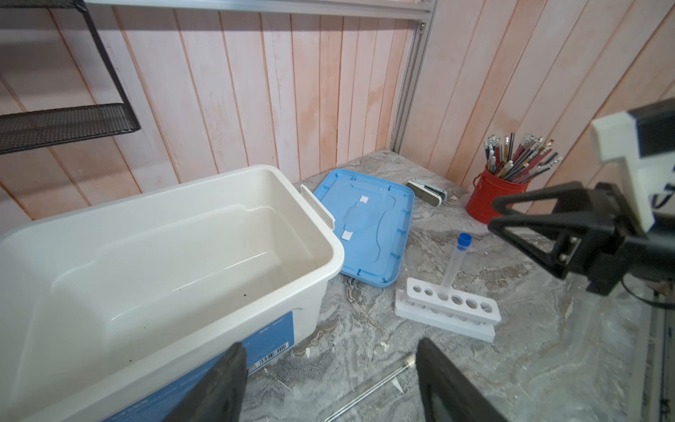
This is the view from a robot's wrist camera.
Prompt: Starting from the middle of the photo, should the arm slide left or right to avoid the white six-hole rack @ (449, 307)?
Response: Left

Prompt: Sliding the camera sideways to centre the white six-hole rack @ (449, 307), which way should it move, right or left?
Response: Right

